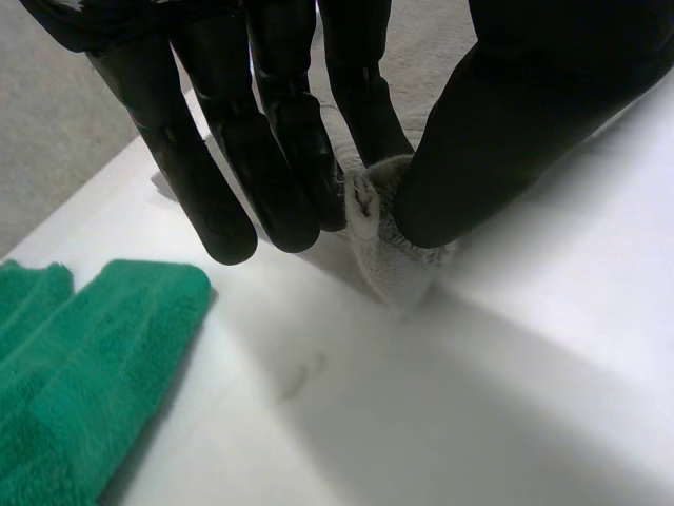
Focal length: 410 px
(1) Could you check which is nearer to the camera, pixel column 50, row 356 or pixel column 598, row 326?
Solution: pixel column 598, row 326
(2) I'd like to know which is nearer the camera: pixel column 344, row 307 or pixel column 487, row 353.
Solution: pixel column 487, row 353
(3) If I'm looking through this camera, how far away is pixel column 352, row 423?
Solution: 0.149 metres
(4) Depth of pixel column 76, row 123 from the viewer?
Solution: 0.573 metres
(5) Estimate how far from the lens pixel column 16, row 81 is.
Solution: 0.523 metres
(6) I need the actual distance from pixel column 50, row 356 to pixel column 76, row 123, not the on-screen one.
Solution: 0.437 metres
